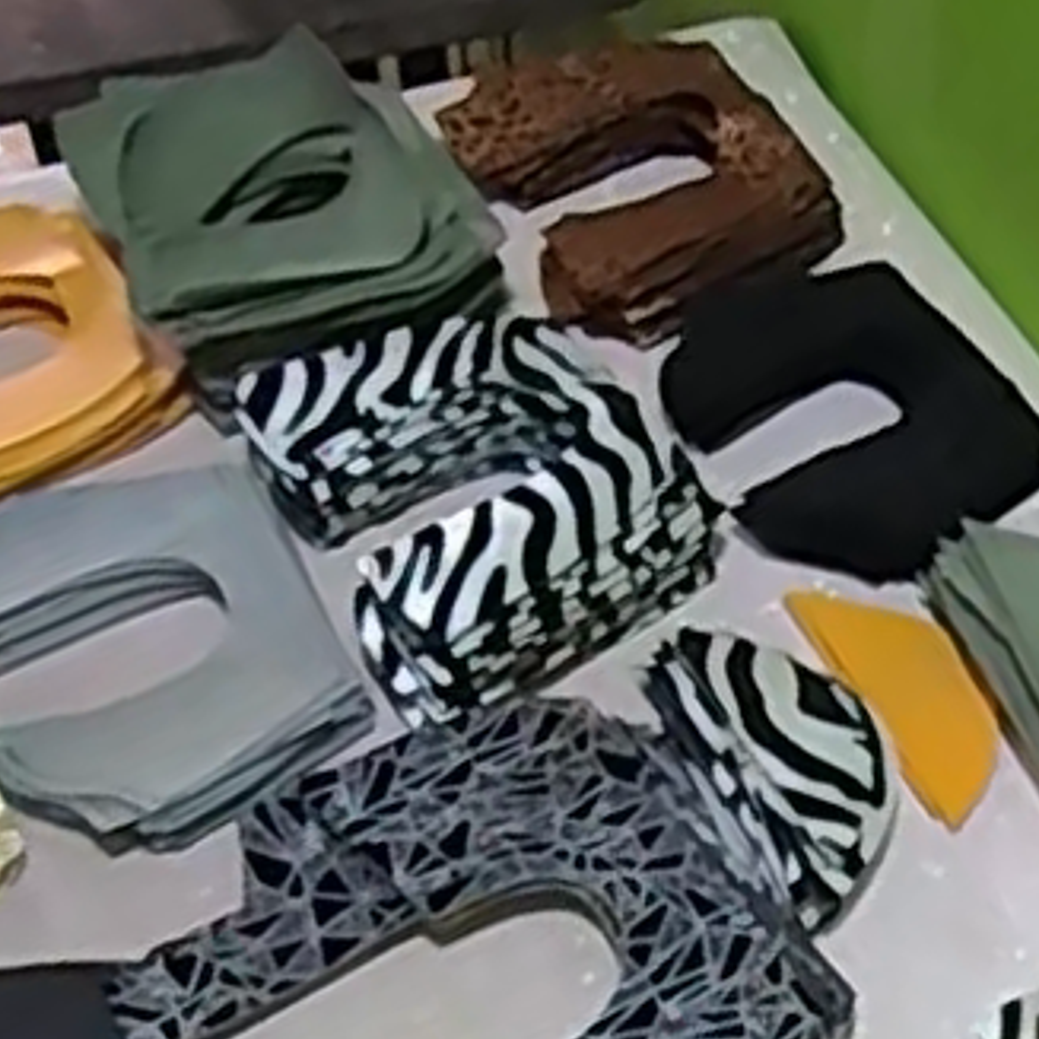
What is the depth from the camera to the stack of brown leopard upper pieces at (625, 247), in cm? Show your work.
Edges: (499, 61), (666, 331)
Actual size across the line of sight ≈ 14.5 cm
Apparent size = √((666 − 499)² + (331 − 61)²) = 317 px
Focal length ≈ 1850 px
Distance = focal length × actual size / apparent size = 1850 × 14.5 / 317 = 84.6 cm
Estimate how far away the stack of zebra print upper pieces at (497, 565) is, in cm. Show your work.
Edges: (371, 335), (562, 679)
Actual size across the line of sight ≈ 15.1 cm
Apparent size = √((562 − 371)² + (679 − 335)²) = 393 px
Distance = focal length × actual size / apparent size = 1850 × 15.1 / 393 = 71.1 cm
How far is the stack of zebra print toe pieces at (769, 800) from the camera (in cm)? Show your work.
Edges: (678, 629), (864, 891)
Actual size across the line of sight ≈ 11.3 cm
Apparent size = √((864 − 678)² + (891 − 629)²) = 321 px
Distance = focal length × actual size / apparent size = 1850 × 11.3 / 321 = 65.1 cm
